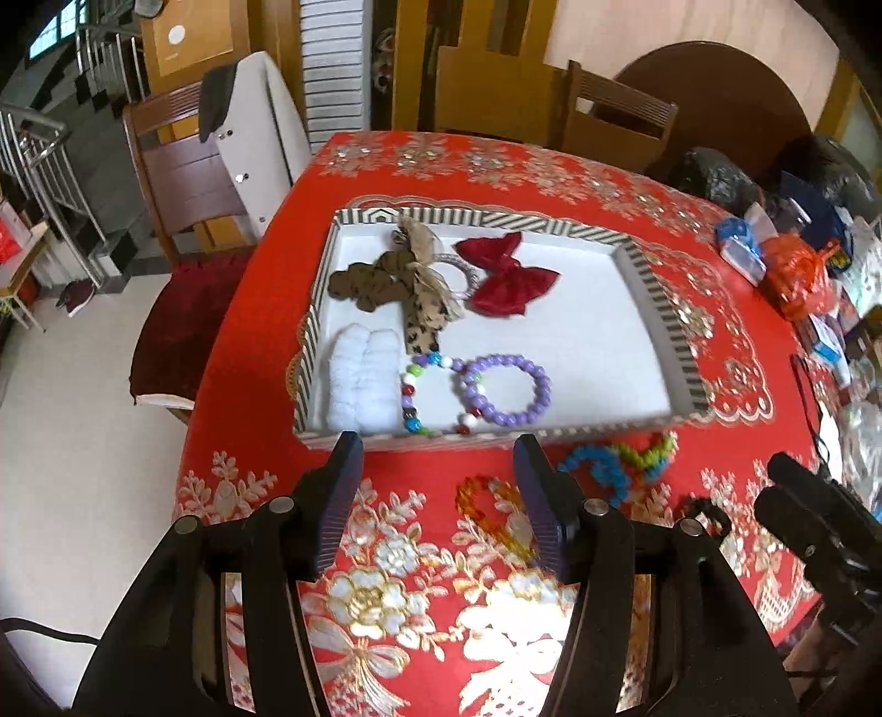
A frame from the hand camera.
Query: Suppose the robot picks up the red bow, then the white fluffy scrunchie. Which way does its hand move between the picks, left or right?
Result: left
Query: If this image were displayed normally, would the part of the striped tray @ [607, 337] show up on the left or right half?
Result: right
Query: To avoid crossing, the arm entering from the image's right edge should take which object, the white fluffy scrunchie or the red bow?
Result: the red bow
